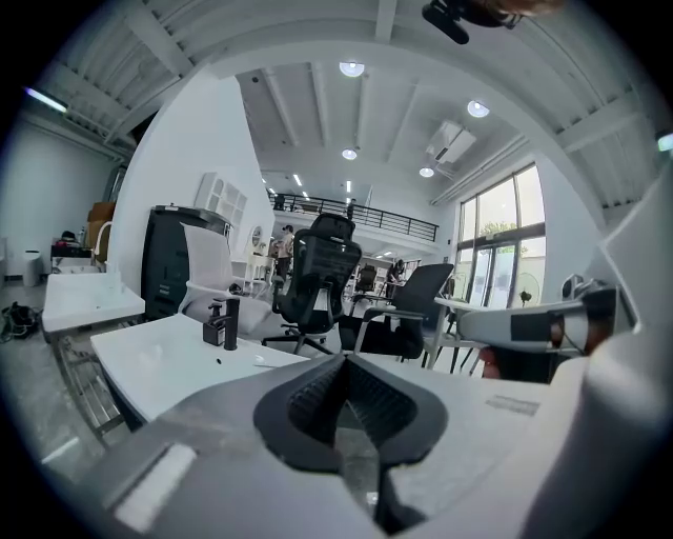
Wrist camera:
### Can you tell me which is farther away, the spot at <449, 288> or the spot at <409, 212>? Reply in plain English.
The spot at <409, 212> is further.

### Does the spot at <403, 223> lie farther from the camera than the spot at <429, 298>? Reply YES or NO.
YES.

### What's the camera's distance to the spot at <374, 134> (m)? Reply in plain English.
4.07 metres.

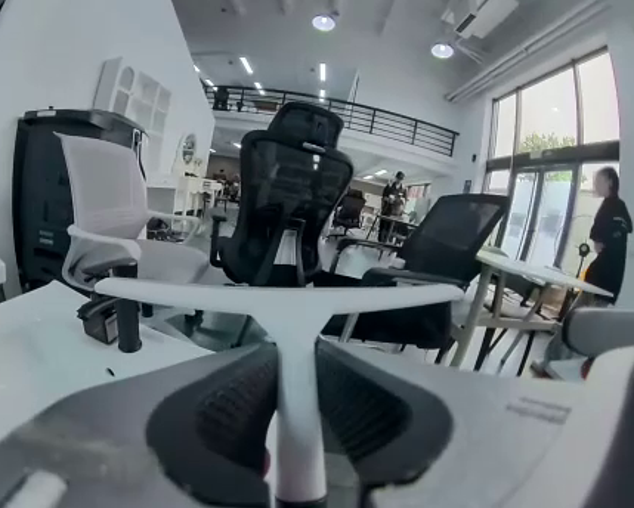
### Can you tell me which is farther away, the spot at <322, 177> or the spot at <390, 269>? Reply in plain English.
The spot at <322, 177> is further.

### Does the spot at <226, 158> lie farther from the camera than the spot at <340, 158>? Reply YES or NO.
YES.

### What's the camera's distance to the spot at <430, 330> (m)? Reply in plain English.
0.75 metres.

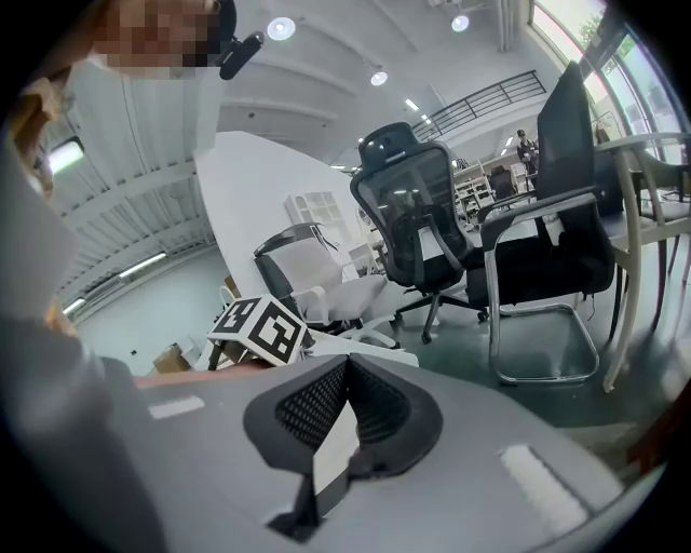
### Can you tell me which is farther away, the spot at <325, 322> or the spot at <310, 245>? Reply in plain English.
The spot at <310, 245> is further.

### Does the spot at <294, 220> lie farther from the camera than the spot at <417, 273>? Reply YES or NO.
YES.

### What's the camera's distance to the spot at <425, 180> (m)? Reply in plain English.
0.65 metres.

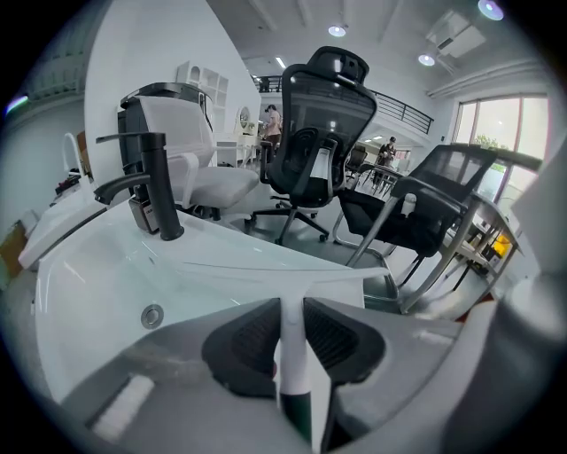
### Can you tell me which is farther away, the spot at <335, 114> or the spot at <380, 124>? Reply in plain English.
The spot at <380, 124> is further.

### Does the spot at <190, 188> lie farther from the camera than the spot at <372, 250>? Reply YES or NO.
NO.

### What's the camera's distance to the spot at <344, 247> (m)? Reply in plain English.
1.00 metres.

